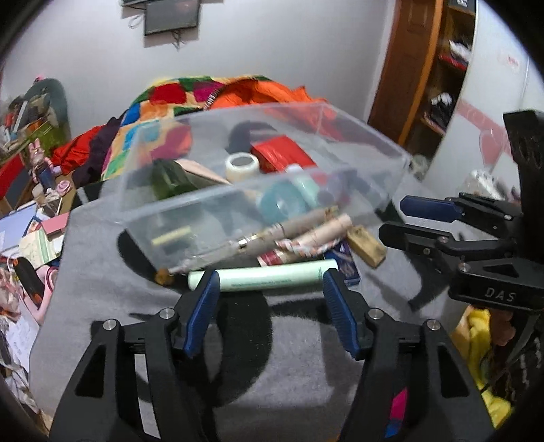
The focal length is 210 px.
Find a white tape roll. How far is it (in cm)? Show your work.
Pixel: (242, 163)
Opposite edges: (225, 171), (258, 160)
Size in the image = √((258 − 225)² + (171 − 160)²) = 35 px
Physical size ≈ 3.9 cm
Depth = focal length × physical size / size in the image = 210 × 3.9 / 35 = 23.4 cm
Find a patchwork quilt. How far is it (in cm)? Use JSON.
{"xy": [177, 95], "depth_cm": 65.0}
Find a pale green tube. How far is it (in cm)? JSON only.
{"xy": [269, 277], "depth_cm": 13.8}
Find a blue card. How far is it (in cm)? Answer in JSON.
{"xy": [343, 261], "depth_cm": 16.3}
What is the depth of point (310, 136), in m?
0.300
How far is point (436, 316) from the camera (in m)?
0.127
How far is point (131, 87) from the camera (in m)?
1.098
